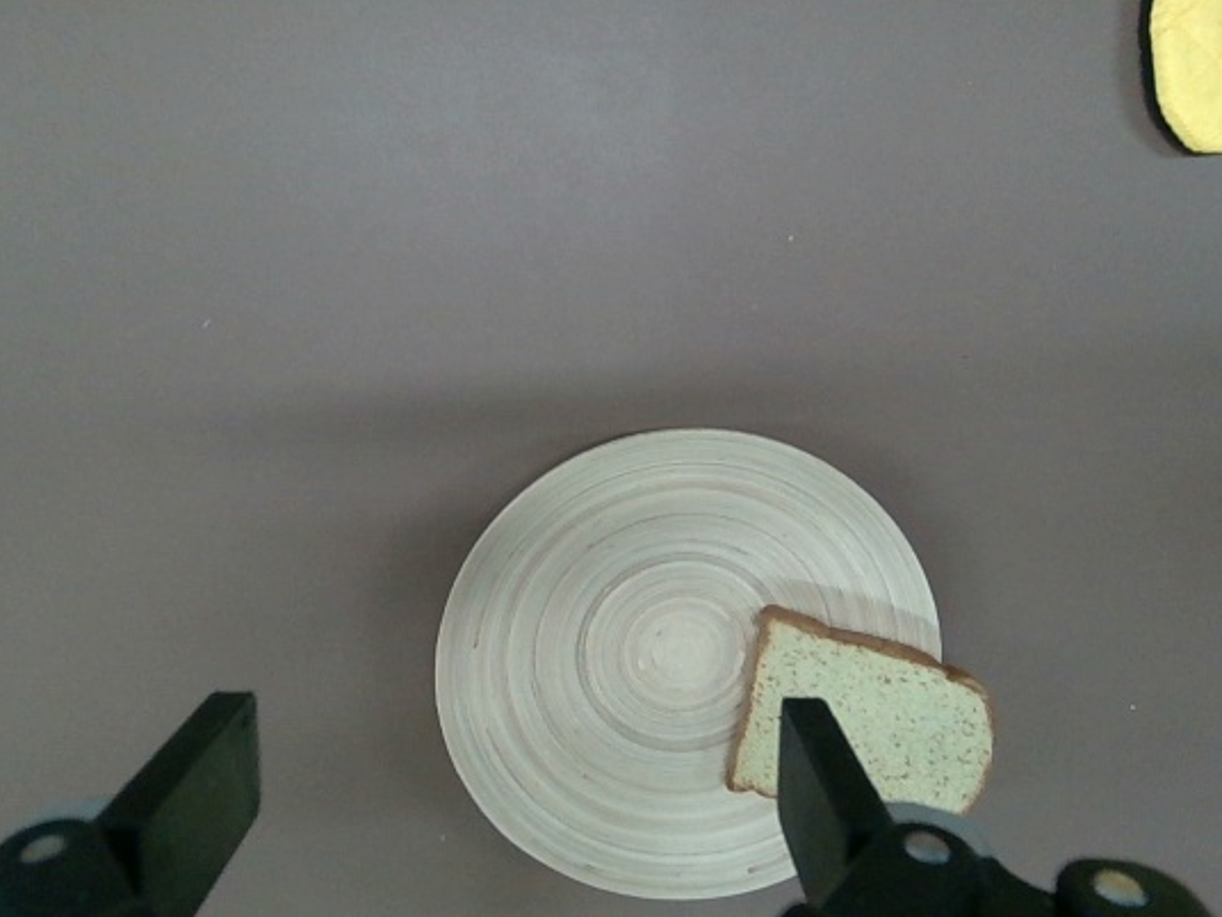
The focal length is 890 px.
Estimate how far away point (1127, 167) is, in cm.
51.4
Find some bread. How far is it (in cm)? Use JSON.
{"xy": [915, 717], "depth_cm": 50.8}
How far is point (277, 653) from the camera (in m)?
0.55
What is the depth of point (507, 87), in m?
0.49
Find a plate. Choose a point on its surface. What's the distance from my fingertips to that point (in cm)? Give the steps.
Where the fingertips would meet: at (523, 713), depth ~ 16.4 cm
Plate: at (609, 596), depth ~ 53.6 cm
Forward = object depth - fingertip depth = 53.6 - 16.4 = 37.2 cm
Right of the fingertips ~ 2.9 cm
Down from the fingertips ~ 6.9 cm
Straight-line distance = sqrt(forward**2 + right**2 + down**2) = sqrt(37.2**2 + 2.9**2 + 6.9**2) = 37.9 cm
